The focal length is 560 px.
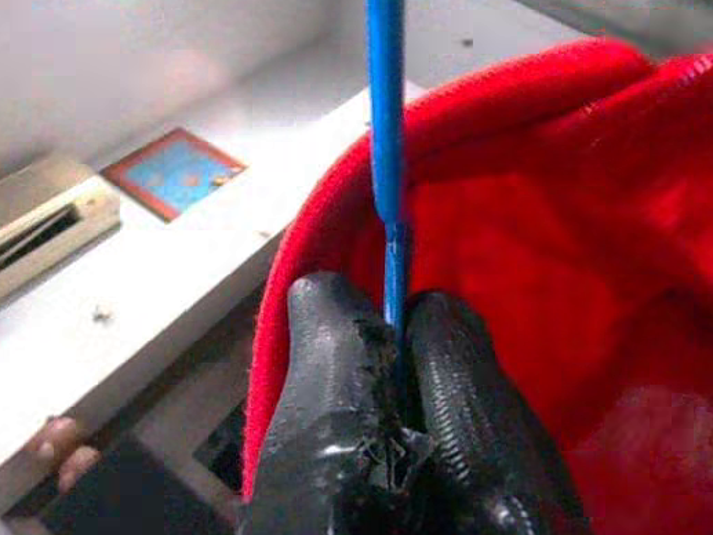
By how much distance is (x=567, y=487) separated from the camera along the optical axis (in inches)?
2.43

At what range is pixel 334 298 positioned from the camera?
8.5cm

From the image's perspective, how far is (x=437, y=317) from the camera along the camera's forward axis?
0.083 metres

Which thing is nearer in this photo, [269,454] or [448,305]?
[269,454]

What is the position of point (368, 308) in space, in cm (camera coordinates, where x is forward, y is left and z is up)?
(8.2, -0.2, -0.6)

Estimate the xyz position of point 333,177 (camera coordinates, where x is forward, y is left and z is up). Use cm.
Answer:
(10.6, 0.4, 1.7)

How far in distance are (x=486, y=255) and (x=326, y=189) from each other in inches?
2.15

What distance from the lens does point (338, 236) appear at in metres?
0.105

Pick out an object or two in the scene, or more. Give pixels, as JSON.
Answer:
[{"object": "ceiling", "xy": [106, 75]}, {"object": "blue hanger", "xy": [385, 99]}]

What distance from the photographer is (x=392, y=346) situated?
0.243 ft

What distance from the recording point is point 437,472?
6.2cm

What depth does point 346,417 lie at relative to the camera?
0.061 meters

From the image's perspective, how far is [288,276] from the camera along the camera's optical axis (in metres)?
0.104

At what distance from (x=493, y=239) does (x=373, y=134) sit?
72mm
